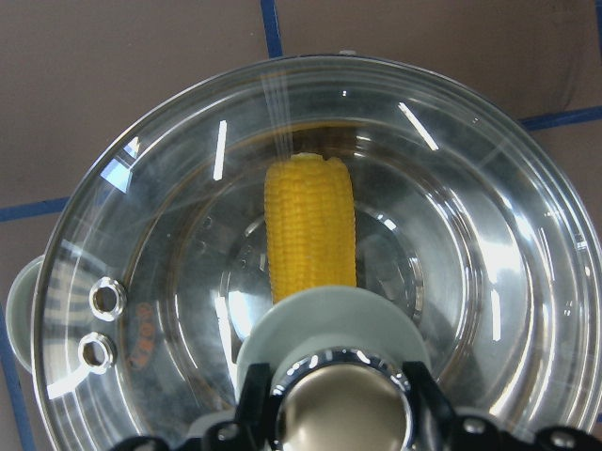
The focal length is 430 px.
how far between the point at (265,255) and the point at (534,279)
(in centimeters) 15.4
Compare the lid @ (470,236) with the point at (563,124): which one is closer to the camera? lid @ (470,236)
Give the pixel coordinates of the corn. (310,226)
Find the depth of the point at (318,245). (in centimeters) 23.2
